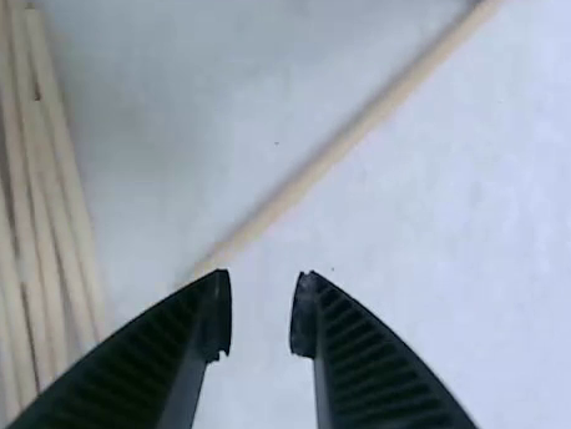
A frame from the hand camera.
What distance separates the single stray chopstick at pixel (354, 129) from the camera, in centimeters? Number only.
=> 17.7
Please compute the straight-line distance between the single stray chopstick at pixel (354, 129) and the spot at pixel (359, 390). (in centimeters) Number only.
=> 10.0
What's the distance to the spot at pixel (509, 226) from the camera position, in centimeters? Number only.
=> 18.1
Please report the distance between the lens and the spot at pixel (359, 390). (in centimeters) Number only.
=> 9.4
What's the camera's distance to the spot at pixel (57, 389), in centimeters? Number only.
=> 9.3
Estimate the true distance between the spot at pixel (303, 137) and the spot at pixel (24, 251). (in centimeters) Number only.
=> 9.6
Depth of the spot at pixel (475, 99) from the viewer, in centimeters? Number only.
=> 17.7
